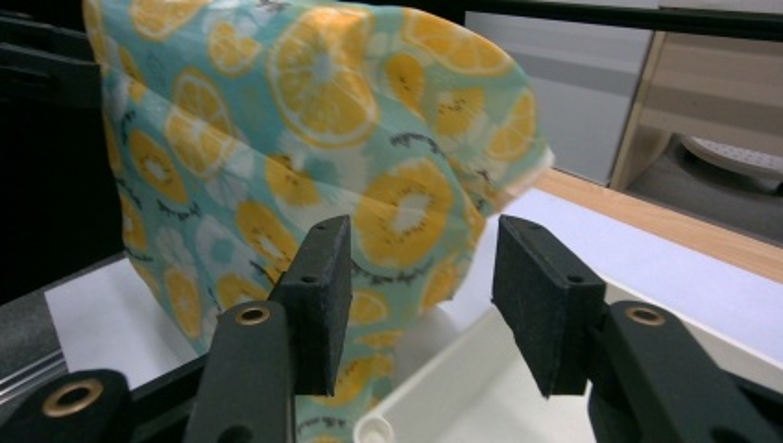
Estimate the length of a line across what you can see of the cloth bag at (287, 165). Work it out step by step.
Physical size ≈ 25.9 cm
Opposite edges: (86, 22), (456, 285)
Apparent size = sqrt((456 - 86)^2 + (285 - 22)^2) = 454 px
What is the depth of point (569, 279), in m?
0.07
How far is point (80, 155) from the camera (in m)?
1.10
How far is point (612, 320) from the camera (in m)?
0.07
